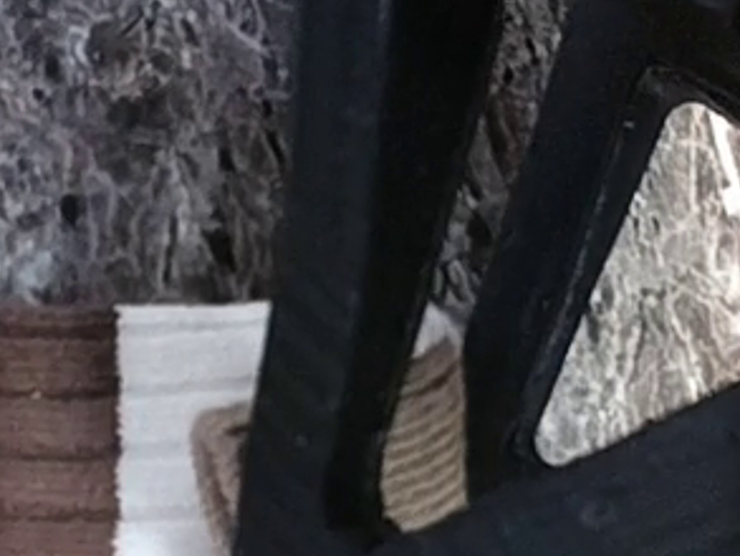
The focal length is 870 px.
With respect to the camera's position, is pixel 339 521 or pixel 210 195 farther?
pixel 210 195

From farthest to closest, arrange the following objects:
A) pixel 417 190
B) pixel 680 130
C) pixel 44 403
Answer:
pixel 680 130 → pixel 44 403 → pixel 417 190

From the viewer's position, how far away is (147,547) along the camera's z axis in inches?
3.44

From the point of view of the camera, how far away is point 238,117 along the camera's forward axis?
0.323ft

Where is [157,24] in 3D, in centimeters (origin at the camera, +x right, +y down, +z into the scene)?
(-2.4, -2.9, 9.5)

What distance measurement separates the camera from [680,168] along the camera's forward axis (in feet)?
0.433

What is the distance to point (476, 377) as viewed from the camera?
0.325 ft

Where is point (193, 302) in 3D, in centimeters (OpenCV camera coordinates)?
(-1.9, 0.3, 9.4)

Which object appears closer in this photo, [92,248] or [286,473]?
[286,473]

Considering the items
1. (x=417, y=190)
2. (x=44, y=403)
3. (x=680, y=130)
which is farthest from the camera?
(x=680, y=130)

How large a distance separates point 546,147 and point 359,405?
1.72 inches

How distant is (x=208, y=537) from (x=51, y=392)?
2.3 centimetres

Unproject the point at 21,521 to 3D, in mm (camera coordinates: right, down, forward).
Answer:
(-36, 25, 82)

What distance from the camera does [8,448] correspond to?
3.23 inches

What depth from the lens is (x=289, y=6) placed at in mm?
103

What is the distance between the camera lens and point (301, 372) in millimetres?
66

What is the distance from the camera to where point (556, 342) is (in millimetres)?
98

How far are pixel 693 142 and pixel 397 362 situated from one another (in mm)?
88

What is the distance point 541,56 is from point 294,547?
80mm

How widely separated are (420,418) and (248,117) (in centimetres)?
4.0

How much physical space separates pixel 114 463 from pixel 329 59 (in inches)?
2.03

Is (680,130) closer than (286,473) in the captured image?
No

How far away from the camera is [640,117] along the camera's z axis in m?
0.093
